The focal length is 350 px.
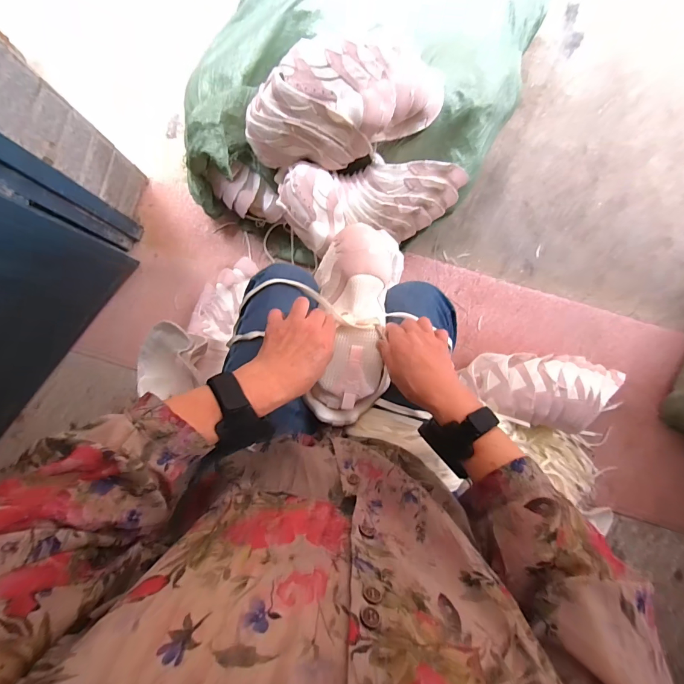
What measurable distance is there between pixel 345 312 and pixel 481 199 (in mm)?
759

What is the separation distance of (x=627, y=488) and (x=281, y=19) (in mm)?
1362

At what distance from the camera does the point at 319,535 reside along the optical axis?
26.9 centimetres

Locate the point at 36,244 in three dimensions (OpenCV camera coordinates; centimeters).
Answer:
(-55.9, -18.2, 67.0)

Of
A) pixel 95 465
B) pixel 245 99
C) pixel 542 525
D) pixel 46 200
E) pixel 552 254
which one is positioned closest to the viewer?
pixel 95 465

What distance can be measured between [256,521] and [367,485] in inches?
5.03

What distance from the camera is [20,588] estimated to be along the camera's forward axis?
0.668 feet

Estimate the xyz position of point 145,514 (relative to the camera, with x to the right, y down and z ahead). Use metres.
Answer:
(-0.149, 0.131, 0.284)

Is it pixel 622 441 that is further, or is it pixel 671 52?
pixel 671 52

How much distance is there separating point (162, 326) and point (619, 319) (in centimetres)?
113.3

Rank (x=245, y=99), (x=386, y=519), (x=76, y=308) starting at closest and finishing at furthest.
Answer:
(x=386, y=519) → (x=245, y=99) → (x=76, y=308)

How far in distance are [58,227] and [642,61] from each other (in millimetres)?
1686

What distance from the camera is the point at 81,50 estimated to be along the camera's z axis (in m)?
1.217

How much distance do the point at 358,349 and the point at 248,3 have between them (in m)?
0.834

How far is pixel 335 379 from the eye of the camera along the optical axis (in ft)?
1.478

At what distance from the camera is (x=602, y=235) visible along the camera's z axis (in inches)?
38.27

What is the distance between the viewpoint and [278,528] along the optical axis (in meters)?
0.265

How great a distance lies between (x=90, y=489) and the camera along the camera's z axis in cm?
26.0

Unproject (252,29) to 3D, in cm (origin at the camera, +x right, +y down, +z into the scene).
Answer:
(-18.8, -66.9, 73.7)

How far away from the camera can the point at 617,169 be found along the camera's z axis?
3.283ft

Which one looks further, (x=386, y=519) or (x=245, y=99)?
(x=245, y=99)

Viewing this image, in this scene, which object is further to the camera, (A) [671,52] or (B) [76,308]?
(A) [671,52]

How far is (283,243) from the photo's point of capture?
0.930m
